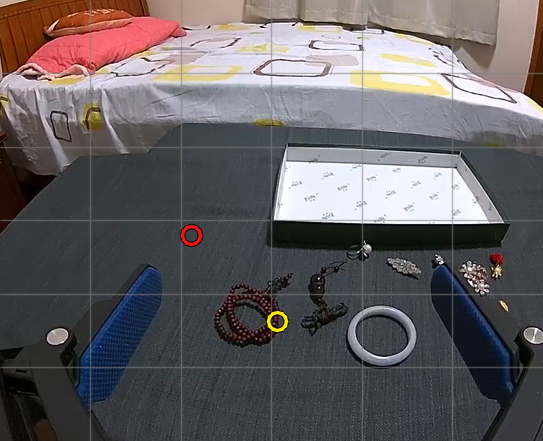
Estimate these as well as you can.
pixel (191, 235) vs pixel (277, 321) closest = pixel (277, 321)
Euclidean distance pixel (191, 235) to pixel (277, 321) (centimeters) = 18
